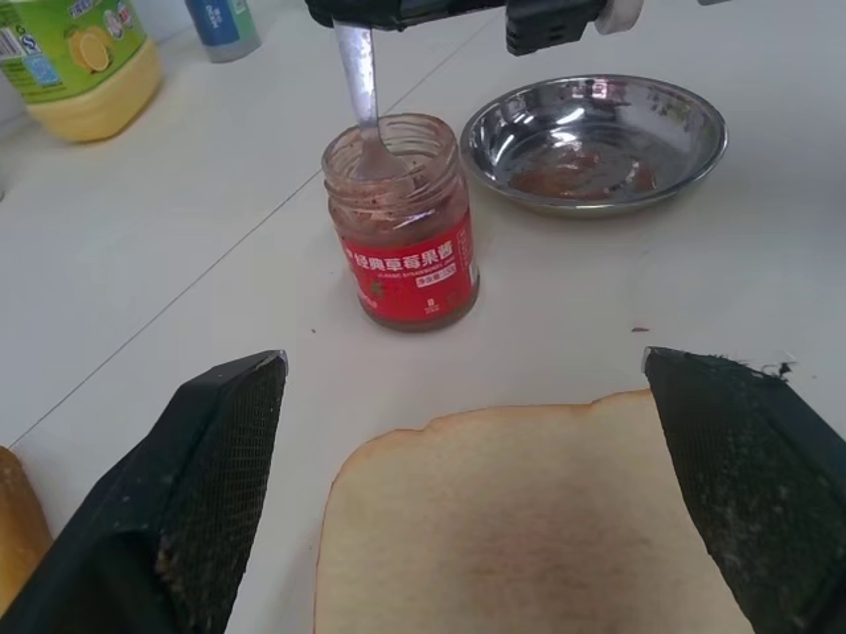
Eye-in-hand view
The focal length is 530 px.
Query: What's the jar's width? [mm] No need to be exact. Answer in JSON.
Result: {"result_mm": 51}
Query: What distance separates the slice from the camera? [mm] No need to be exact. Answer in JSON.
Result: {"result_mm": 156}
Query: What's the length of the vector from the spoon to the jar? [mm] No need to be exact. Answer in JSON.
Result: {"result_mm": 57}
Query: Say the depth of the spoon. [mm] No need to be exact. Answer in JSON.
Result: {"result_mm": 202}
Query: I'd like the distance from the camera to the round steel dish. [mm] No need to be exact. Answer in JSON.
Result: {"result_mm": 316}
